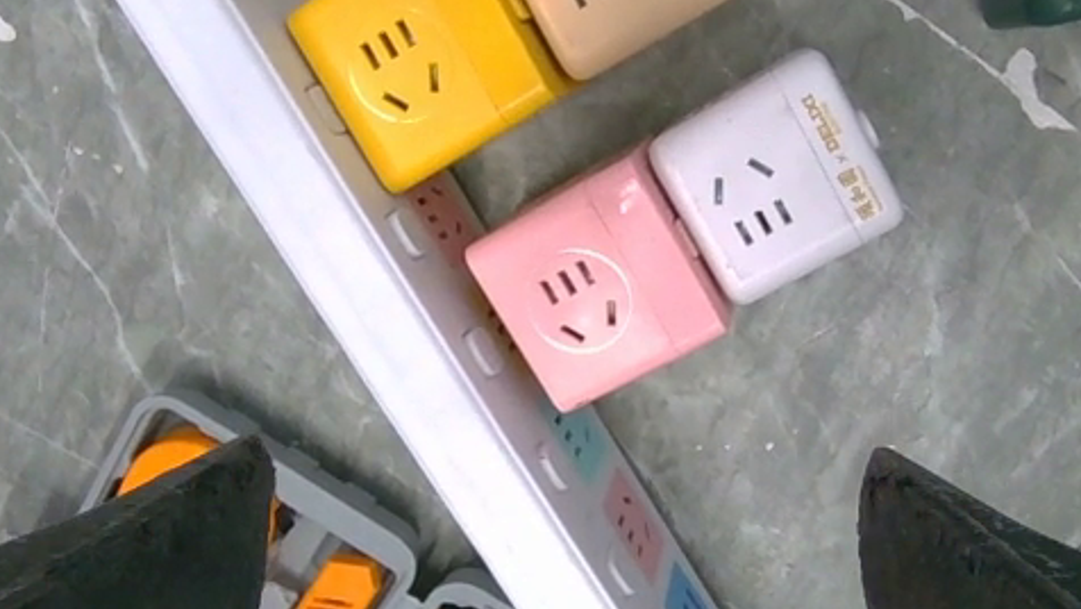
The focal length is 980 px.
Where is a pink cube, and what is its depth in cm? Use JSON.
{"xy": [605, 296], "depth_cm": 28.8}
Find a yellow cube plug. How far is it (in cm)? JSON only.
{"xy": [419, 35], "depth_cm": 27.2}
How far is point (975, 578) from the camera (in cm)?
10.0
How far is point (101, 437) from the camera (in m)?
0.39
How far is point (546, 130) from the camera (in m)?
0.34
